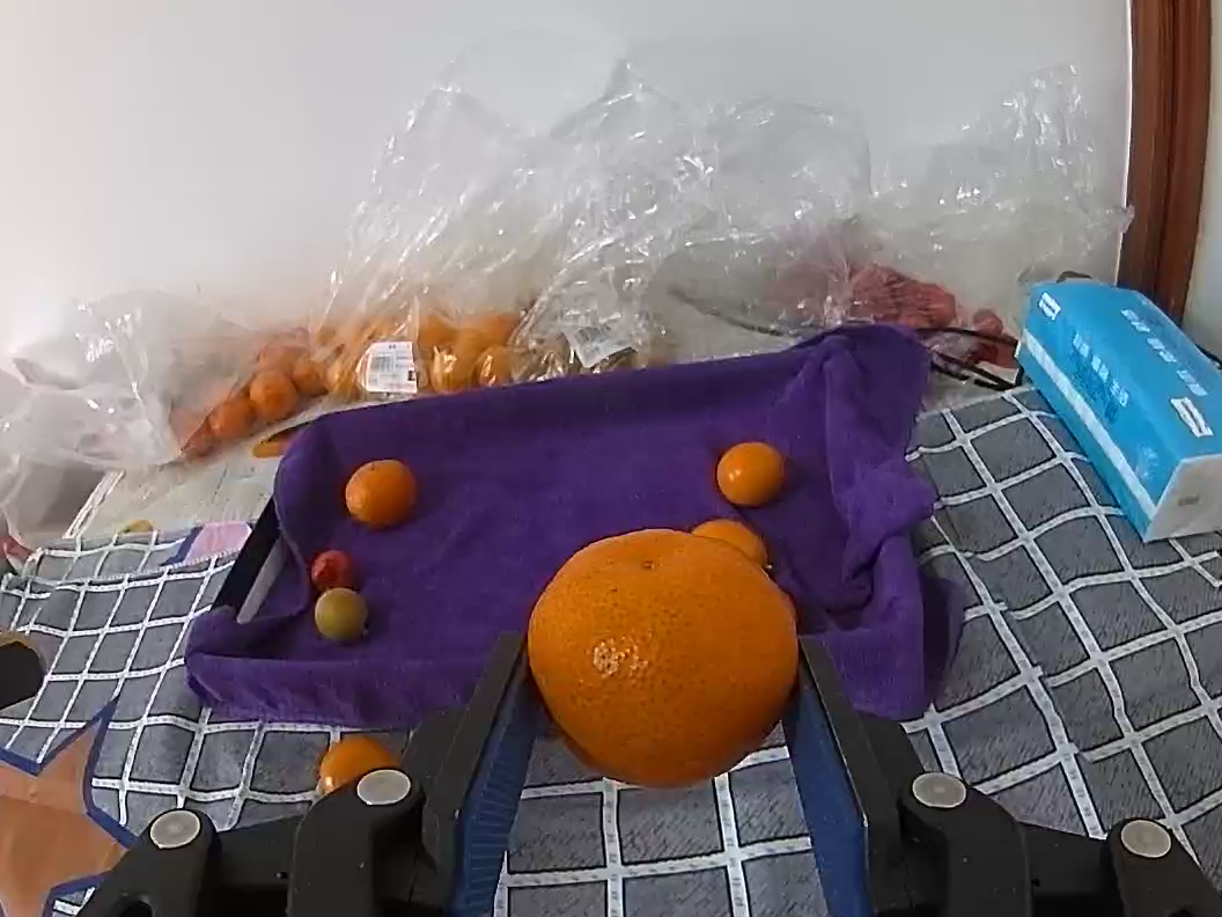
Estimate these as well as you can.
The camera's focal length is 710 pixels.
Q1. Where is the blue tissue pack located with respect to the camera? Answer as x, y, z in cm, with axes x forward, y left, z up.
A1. [26.5, -23.0, 2.0]

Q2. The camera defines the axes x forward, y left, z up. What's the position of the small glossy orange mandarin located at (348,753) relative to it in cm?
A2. [24.4, 12.2, -11.0]

